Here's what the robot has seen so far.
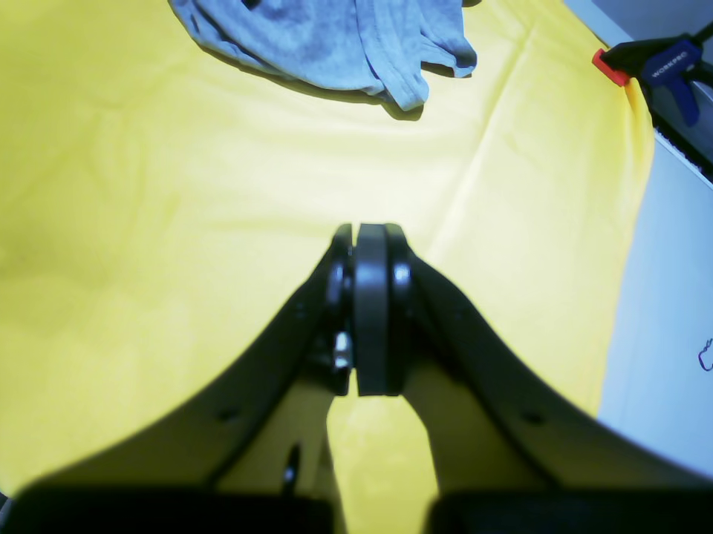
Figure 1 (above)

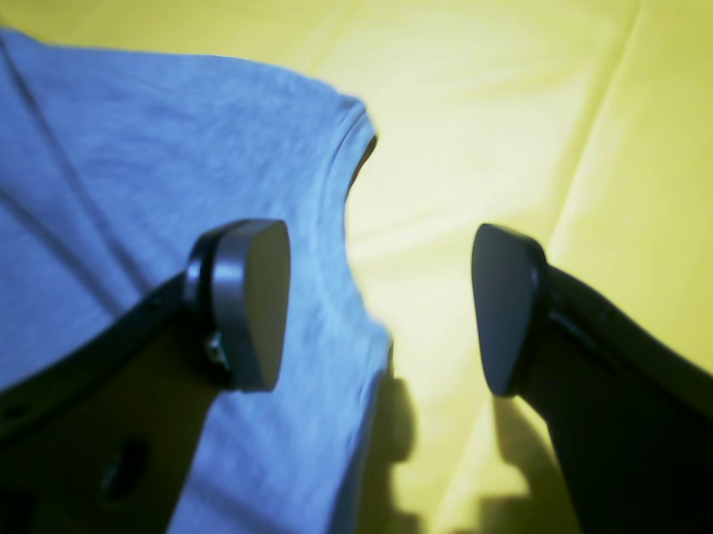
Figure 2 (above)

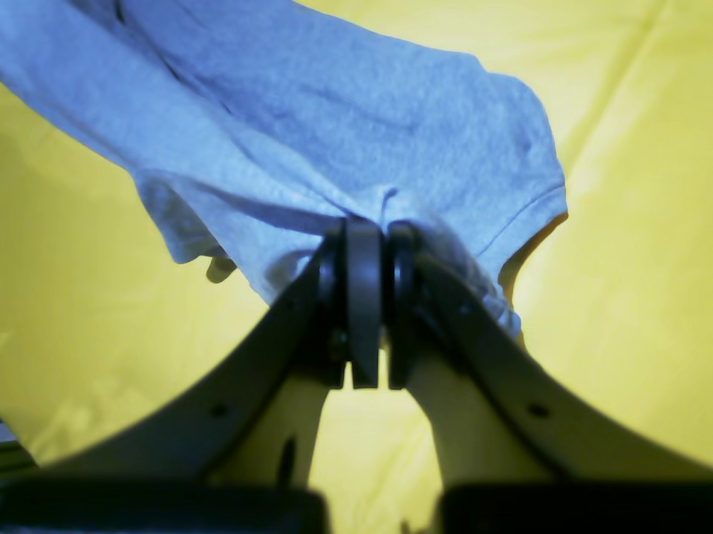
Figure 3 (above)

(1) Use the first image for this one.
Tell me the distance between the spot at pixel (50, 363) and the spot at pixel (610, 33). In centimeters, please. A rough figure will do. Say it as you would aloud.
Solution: Seventy-five centimetres.
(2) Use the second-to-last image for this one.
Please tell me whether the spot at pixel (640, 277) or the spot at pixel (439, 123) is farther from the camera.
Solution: The spot at pixel (439, 123).
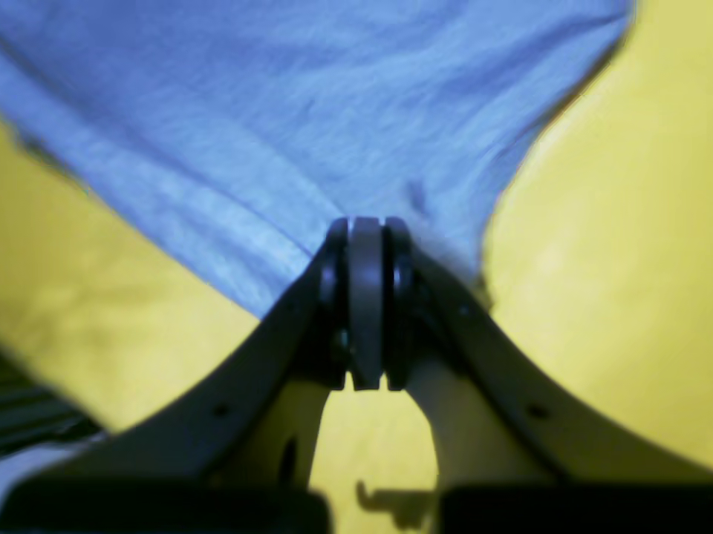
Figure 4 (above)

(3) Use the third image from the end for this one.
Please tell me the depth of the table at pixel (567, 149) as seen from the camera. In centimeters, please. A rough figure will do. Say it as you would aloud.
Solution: Thirty-one centimetres.
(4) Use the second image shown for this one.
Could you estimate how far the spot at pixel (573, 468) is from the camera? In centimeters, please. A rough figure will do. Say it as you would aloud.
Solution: Seven centimetres.
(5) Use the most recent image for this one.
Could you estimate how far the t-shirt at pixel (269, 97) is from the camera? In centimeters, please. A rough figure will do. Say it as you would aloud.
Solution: Thirty-one centimetres.
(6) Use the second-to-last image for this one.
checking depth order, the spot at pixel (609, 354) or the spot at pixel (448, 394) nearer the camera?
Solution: The spot at pixel (448, 394).
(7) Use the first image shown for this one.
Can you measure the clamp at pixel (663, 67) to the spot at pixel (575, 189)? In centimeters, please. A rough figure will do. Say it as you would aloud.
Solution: Twenty-three centimetres.
